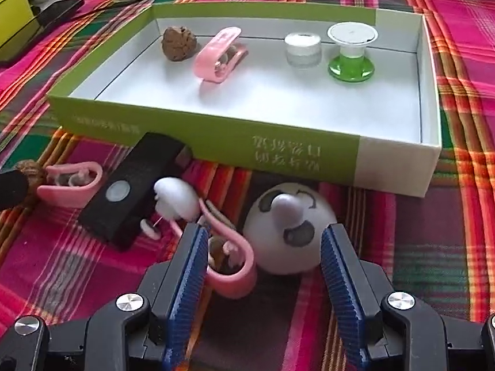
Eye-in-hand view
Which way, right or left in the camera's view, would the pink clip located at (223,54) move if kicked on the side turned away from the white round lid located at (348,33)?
right
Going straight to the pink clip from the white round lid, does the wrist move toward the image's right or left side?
left
